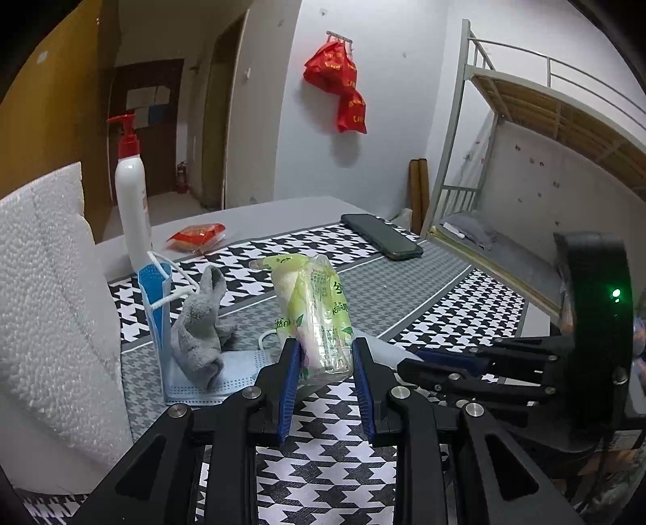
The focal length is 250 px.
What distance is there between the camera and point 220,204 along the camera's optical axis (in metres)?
2.540

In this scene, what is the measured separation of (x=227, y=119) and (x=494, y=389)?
7.213 feet

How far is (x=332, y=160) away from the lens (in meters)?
1.465

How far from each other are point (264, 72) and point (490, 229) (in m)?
1.849

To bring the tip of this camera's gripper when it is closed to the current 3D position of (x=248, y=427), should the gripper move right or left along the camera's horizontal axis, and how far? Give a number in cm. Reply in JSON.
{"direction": "left", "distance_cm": 2.3}

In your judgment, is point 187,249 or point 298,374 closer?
point 298,374

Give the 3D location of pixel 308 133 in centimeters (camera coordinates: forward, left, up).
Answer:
(124.4, 9.6, 84.9)

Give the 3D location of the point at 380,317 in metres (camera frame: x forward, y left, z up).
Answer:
(0.259, -0.060, -0.039)

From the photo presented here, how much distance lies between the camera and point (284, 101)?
3.424 feet

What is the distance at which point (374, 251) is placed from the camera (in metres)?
0.389

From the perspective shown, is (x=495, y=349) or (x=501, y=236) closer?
(x=495, y=349)

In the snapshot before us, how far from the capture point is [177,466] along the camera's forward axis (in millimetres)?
42

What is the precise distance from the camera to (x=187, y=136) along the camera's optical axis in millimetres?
2685

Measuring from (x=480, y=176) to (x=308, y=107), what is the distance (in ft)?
5.224

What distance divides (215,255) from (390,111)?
1857 mm

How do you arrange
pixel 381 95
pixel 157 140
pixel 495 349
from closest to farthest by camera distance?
pixel 495 349
pixel 381 95
pixel 157 140

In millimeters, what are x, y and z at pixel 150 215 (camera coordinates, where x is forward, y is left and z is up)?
(2286, 2014, 765)

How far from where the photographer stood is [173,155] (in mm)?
2758

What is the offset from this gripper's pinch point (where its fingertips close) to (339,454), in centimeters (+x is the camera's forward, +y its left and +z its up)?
(0.5, -1.0, -8.0)

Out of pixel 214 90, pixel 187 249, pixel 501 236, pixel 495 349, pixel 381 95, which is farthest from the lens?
pixel 214 90

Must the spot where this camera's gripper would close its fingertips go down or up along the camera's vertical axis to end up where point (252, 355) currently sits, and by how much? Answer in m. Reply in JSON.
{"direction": "down", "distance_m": 0.022}

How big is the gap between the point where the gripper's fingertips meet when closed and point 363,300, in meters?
0.156

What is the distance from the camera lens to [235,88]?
1375mm

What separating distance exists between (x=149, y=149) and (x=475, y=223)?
3.899m

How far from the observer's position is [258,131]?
1.290m

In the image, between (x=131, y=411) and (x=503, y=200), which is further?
(x=503, y=200)

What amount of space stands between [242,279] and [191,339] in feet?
0.541
